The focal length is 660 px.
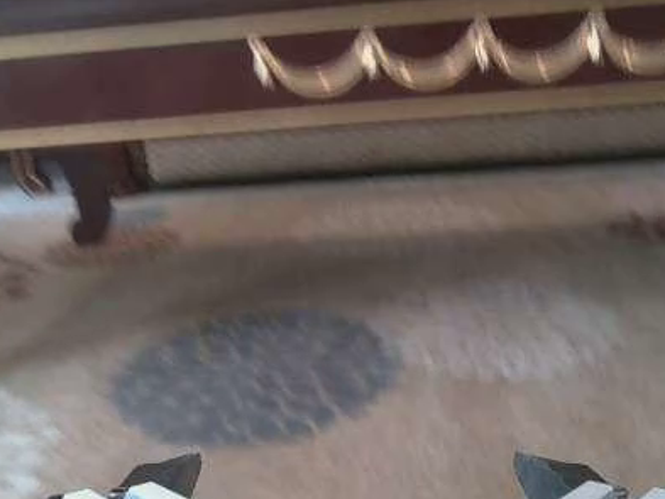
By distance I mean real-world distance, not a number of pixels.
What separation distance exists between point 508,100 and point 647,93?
0.453ft

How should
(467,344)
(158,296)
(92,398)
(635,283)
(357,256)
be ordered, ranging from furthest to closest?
(357,256) > (158,296) > (635,283) > (467,344) > (92,398)

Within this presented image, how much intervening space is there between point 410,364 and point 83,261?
2.708 ft

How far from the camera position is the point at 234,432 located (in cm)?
70.5

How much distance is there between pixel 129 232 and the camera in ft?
5.156

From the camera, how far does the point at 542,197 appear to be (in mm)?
1597

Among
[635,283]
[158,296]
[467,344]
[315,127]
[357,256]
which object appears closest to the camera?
[315,127]

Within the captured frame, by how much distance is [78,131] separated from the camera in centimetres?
71.8

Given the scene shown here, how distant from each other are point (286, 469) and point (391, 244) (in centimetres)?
74.5

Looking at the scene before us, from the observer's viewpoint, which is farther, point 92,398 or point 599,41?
point 92,398

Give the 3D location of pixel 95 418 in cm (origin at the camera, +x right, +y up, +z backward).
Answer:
(-27.7, -19.8, -75.5)

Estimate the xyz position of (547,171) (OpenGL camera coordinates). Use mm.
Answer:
(595, 213, -1869)

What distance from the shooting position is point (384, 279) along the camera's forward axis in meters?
1.130

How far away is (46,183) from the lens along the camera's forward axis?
2.110 m

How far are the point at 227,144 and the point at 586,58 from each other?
132.7 centimetres

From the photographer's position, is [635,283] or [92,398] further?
[635,283]

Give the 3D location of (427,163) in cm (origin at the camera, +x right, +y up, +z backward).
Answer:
(26.2, 23.6, -187.5)

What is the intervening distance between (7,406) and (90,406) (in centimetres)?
10.8

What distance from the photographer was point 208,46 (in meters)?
0.683

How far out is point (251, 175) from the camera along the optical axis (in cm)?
191.1

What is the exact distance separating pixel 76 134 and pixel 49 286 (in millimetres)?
597

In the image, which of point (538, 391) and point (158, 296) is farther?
point (158, 296)

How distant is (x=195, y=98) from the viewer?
27.63 inches
